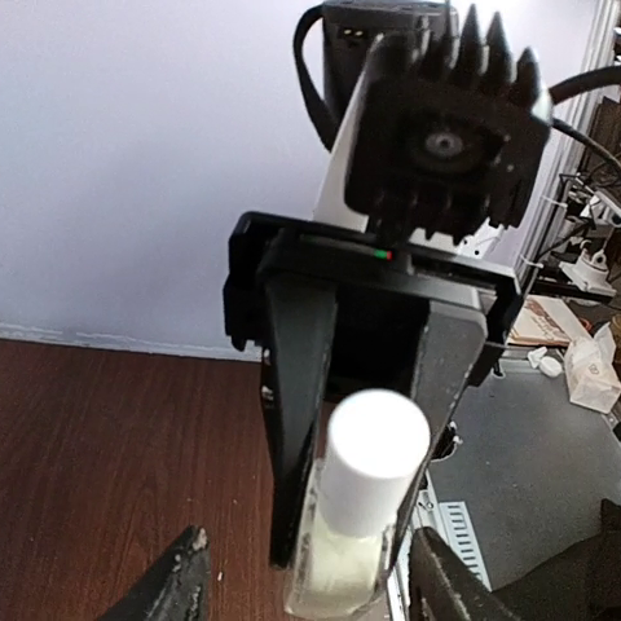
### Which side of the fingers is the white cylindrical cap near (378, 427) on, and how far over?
Should be 0.4 inches right.

